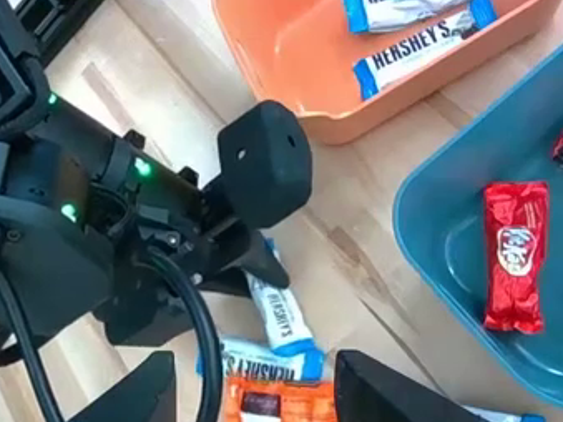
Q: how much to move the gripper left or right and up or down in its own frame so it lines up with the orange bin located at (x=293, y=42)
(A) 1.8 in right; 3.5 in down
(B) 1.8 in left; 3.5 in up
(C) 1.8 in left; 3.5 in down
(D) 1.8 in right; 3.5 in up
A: D
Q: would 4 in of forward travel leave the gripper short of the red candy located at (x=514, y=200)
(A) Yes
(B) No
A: A
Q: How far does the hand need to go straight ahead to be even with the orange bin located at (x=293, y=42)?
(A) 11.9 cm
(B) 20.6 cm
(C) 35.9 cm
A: C
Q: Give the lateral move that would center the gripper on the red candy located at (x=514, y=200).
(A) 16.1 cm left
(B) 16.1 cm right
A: B
